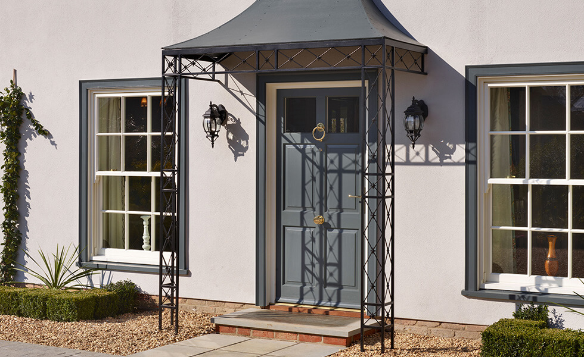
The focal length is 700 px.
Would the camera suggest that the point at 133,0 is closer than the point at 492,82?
No

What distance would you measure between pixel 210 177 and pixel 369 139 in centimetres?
199

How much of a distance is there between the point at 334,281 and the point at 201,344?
1647 mm

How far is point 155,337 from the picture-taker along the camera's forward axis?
7.28m

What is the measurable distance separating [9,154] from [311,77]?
4.36m

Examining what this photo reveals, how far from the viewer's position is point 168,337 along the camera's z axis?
7266 millimetres

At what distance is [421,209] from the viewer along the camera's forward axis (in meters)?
7.27

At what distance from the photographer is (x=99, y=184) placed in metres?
9.04

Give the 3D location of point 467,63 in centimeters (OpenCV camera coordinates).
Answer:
(176, -115, 703)

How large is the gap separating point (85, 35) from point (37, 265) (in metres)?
3.10

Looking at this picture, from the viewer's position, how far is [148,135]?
8.64 meters

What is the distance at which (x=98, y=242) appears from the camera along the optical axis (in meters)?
9.09

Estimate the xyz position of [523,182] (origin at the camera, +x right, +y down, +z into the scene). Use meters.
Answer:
(2.28, 0.04, 6.93)

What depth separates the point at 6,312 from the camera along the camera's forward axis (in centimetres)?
847

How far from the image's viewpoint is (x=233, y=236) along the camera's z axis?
8195mm

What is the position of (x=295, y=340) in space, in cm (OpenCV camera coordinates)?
(3, 164, 709)

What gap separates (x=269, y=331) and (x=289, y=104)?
8.34ft

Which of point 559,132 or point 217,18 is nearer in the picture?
point 559,132

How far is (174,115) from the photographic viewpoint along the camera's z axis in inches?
299

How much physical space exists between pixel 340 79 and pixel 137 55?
2.66 meters

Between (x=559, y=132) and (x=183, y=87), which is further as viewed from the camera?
(x=183, y=87)
